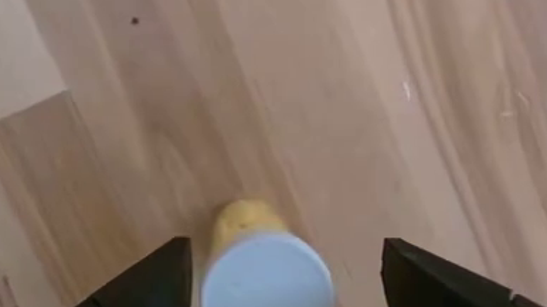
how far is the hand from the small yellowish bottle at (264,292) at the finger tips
Approximately 0.022 metres.
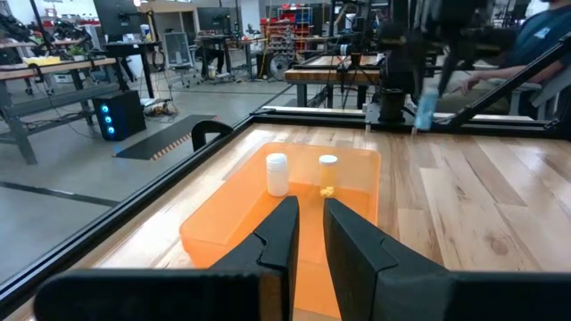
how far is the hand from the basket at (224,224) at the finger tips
Approximately 0.281 metres.
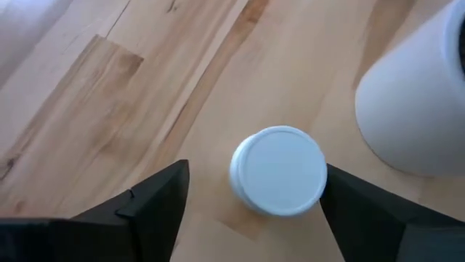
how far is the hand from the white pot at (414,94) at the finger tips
Approximately 0.092 metres.
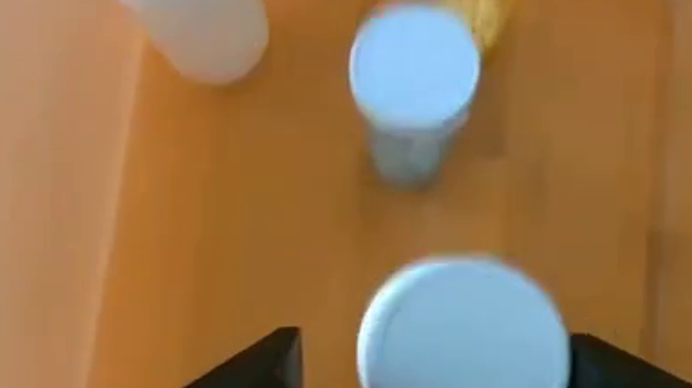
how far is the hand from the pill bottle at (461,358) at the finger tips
Approximately 0.008 metres.
